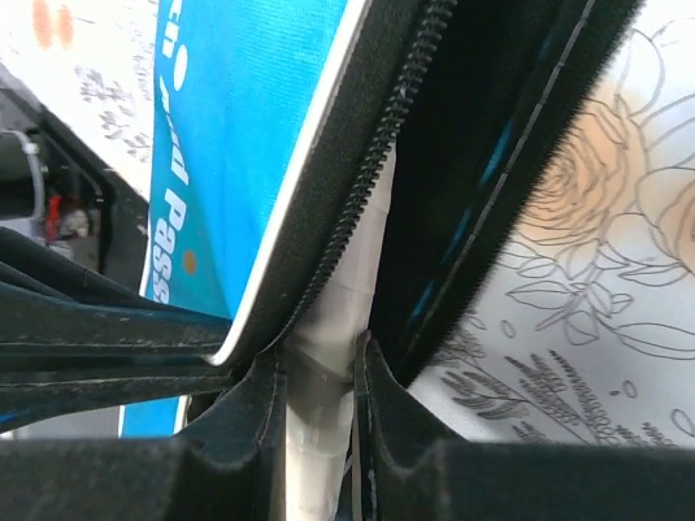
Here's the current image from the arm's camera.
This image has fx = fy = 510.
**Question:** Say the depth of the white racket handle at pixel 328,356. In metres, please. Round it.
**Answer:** 0.13 metres.

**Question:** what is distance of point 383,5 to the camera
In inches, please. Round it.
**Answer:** 3 inches.

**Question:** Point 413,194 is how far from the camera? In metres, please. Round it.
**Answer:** 0.16 metres.

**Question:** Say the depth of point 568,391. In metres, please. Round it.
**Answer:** 0.14 metres.

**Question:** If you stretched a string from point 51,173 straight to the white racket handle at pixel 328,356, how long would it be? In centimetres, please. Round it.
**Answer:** 32 centimetres.

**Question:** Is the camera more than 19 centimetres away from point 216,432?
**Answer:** No.

